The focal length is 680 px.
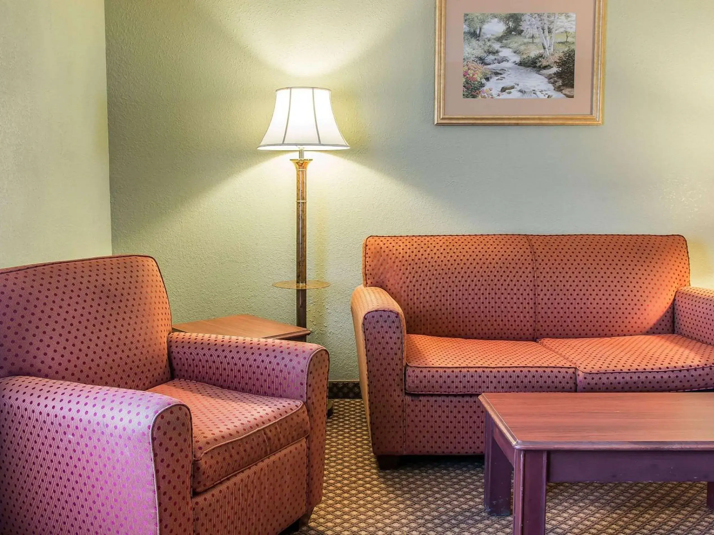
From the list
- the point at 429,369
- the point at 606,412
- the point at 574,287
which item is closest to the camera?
the point at 606,412

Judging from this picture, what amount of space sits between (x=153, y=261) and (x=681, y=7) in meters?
2.90

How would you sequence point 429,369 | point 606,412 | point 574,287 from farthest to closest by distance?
point 574,287
point 429,369
point 606,412

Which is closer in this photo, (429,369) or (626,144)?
(429,369)

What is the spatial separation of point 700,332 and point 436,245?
125cm

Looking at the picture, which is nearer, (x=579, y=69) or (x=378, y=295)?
(x=378, y=295)

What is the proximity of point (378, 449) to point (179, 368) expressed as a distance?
822 millimetres

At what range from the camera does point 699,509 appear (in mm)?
2313

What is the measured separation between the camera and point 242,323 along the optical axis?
3.13 meters

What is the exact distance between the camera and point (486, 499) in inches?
90.0

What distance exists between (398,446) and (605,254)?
1471mm

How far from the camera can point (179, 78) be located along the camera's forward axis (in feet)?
11.4

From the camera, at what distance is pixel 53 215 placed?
289 centimetres

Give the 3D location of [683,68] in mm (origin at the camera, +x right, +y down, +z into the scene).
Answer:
(1684, -1027, 3498)

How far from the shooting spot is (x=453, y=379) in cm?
260

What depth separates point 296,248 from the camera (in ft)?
11.4

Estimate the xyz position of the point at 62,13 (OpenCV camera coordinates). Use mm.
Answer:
(-1285, -1107, 2962)

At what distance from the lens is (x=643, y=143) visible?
3531mm

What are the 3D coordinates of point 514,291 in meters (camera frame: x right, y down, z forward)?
(0.75, 0.11, 3.25)

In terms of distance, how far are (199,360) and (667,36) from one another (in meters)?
2.85

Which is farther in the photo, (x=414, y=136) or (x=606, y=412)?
(x=414, y=136)

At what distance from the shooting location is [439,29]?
3439 millimetres

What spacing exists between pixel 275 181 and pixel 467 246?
105 cm
